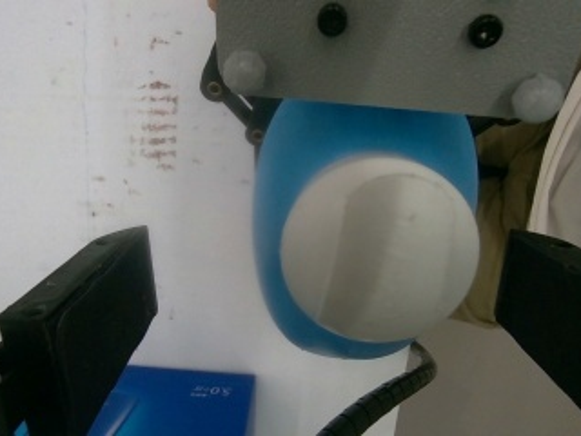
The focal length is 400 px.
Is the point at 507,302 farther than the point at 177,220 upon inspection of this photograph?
No

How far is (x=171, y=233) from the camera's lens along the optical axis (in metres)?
0.344

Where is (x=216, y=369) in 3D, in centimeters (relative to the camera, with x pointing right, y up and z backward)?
(-6.9, -14.3, -36.9)

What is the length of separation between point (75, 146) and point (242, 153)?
0.467 feet

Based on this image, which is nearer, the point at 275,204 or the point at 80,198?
the point at 275,204

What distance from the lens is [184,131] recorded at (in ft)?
1.072

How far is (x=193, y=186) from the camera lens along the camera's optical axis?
1.101 ft

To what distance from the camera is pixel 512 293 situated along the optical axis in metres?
0.090

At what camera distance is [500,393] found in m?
1.116

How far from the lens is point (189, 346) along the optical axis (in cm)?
36.4

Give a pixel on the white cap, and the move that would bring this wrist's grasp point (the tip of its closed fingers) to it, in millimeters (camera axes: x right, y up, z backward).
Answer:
(378,247), offset (7, 2, 43)

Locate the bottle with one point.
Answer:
(273, 237)

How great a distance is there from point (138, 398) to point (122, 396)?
15 mm

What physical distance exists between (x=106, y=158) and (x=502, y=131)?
1.361ft

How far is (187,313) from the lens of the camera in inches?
14.10

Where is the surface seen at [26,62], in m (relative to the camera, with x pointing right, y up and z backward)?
(-0.216, 0.127, -0.318)

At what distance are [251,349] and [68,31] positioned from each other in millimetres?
311

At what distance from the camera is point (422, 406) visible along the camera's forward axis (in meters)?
1.122
